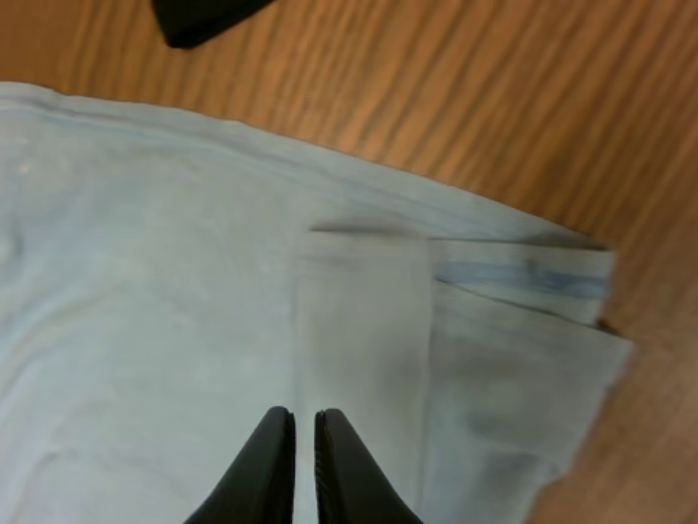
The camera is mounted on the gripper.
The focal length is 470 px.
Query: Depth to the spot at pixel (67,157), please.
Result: 19.5 cm.
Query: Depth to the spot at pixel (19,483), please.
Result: 22.5 cm.
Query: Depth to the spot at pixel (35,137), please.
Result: 19.7 cm.
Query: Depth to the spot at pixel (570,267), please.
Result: 16.0 cm.
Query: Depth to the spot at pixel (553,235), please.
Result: 16.1 cm.
